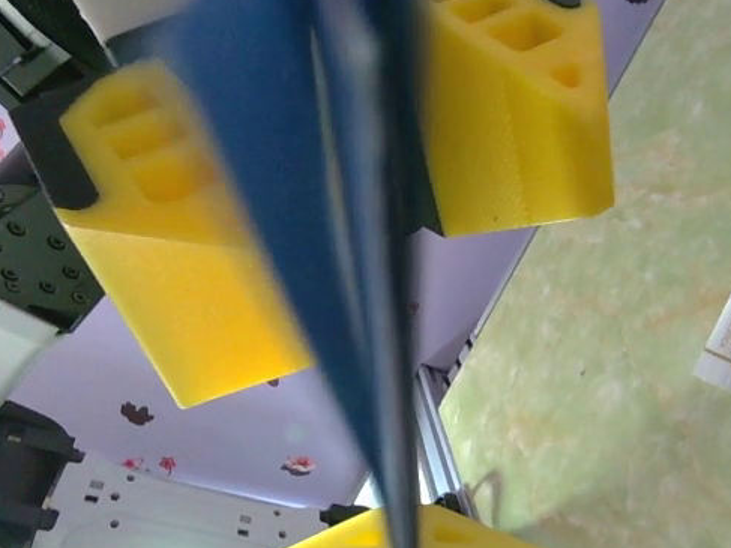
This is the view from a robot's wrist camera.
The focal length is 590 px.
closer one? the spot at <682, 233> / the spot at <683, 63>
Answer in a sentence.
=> Pretty sure it's the spot at <682, 233>.
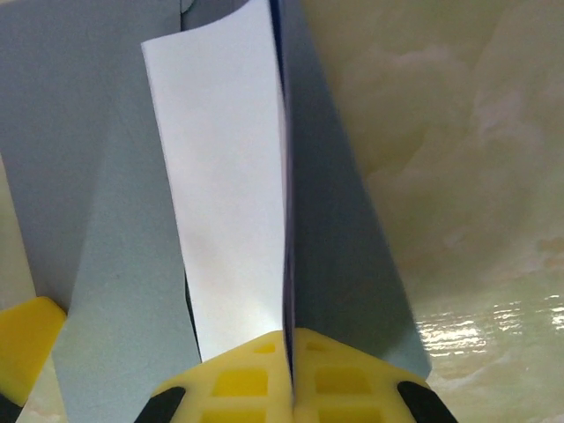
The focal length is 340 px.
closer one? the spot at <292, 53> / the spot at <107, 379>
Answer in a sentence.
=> Pretty sure it's the spot at <292, 53>.
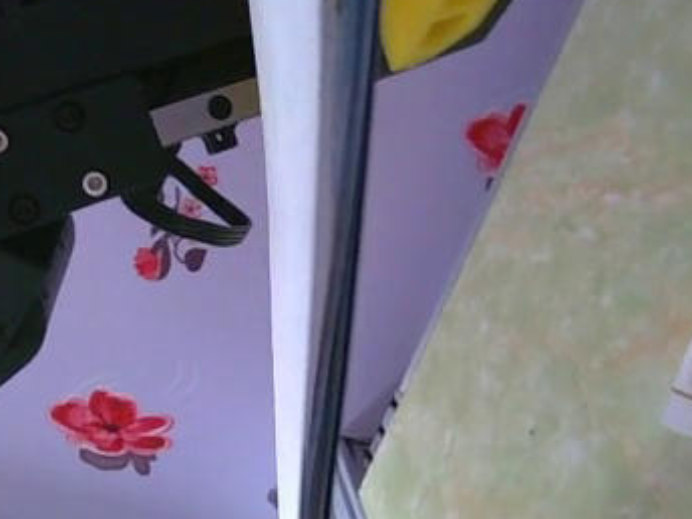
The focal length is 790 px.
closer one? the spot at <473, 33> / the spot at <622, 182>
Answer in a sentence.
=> Pretty sure it's the spot at <473, 33>.
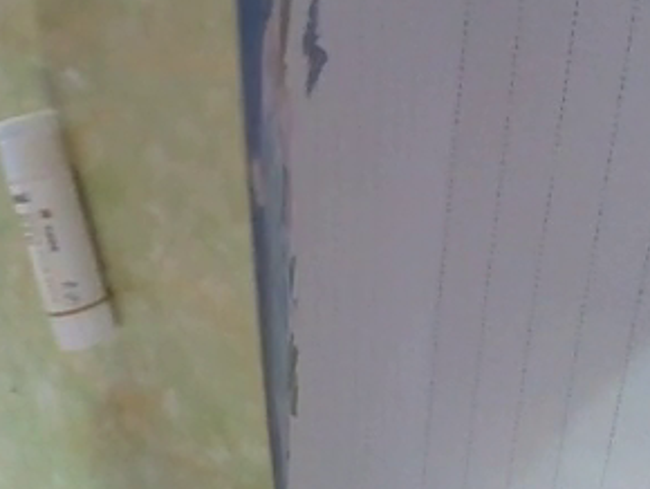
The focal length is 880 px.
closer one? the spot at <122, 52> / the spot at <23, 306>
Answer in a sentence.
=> Pretty sure it's the spot at <122, 52>.
